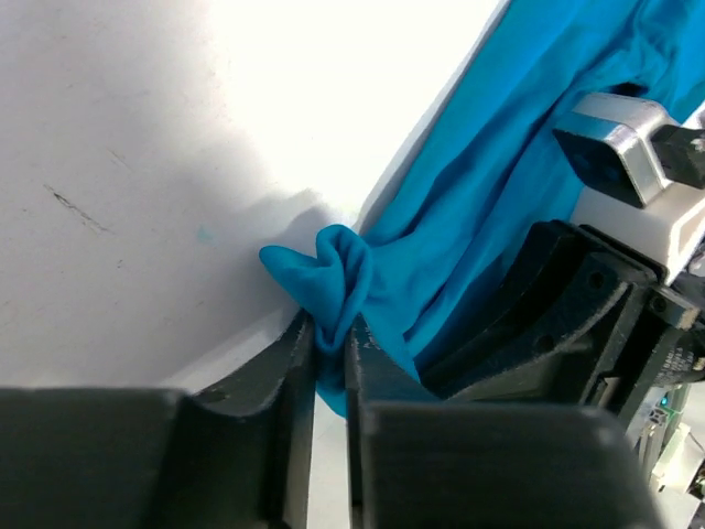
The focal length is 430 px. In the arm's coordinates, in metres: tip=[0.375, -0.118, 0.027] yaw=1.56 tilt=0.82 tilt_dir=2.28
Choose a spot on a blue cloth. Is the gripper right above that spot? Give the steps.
Blue cloth: pixel (490, 173)
Going straight down, the gripper lands at: (304, 299)
Gap right in the picture ≈ 0.099 m
Gap up in the picture ≈ 0.039 m
Picture right, in the arm's axes = (cos(yaw), sin(yaw)) = (cos(1.56), sin(1.56)) = (0.011, 1.000)
Picture up, in the arm's axes = (-sin(yaw), cos(yaw)) = (-1.000, 0.011)
Move = gap right × picture right + gap up × picture up = 0.099 × (0.011, 1.000) + 0.039 × (-1.000, 0.011) = (-0.038, 0.099) m
Target = tip + move = (0.375, -0.118) + (-0.038, 0.099) = (0.337, -0.019) m
Length of the move = √((-0.038)² + 0.099²) = 0.106 m
Lined up (within 0.02 m)? 0.106 ≥ 0.02, so no
